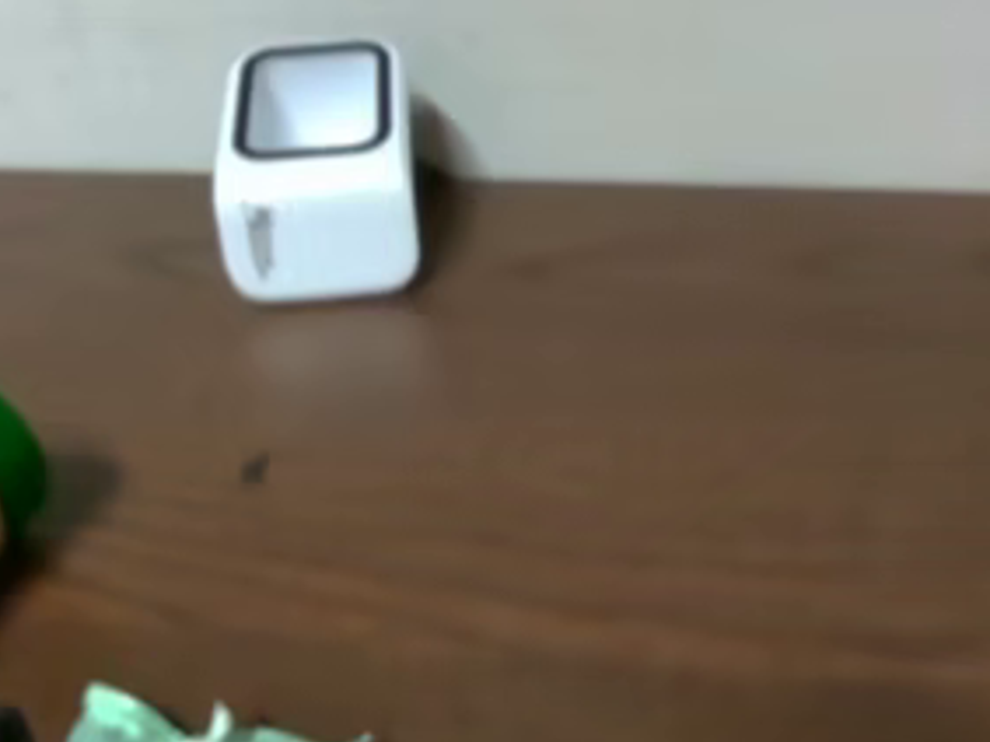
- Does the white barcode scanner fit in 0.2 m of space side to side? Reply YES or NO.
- YES
